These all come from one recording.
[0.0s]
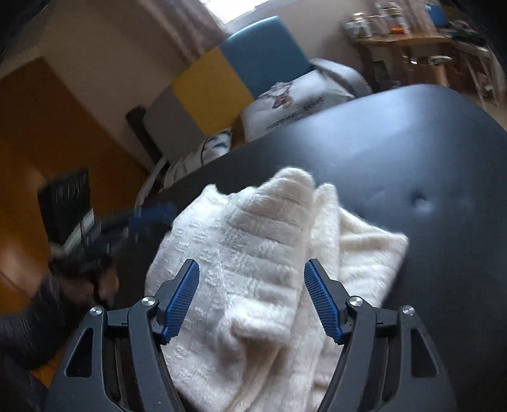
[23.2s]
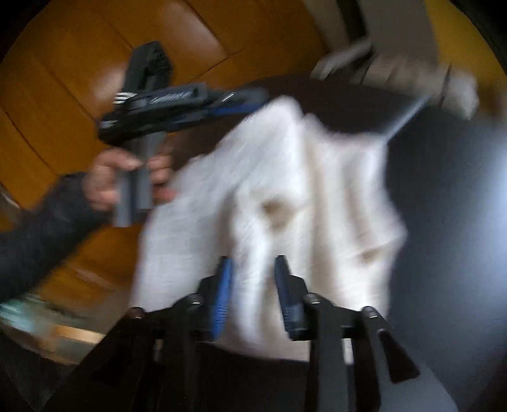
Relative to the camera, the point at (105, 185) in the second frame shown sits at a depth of 8.7 inches.
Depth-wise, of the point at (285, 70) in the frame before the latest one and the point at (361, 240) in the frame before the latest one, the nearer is the point at (361, 240) in the frame before the latest one.
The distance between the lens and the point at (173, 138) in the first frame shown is 44.9 inches.
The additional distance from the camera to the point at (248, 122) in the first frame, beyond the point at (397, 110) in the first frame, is 23.4 inches.
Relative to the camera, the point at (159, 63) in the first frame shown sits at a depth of 37.0 inches.
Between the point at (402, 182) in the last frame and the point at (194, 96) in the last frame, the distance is 10.8 inches.
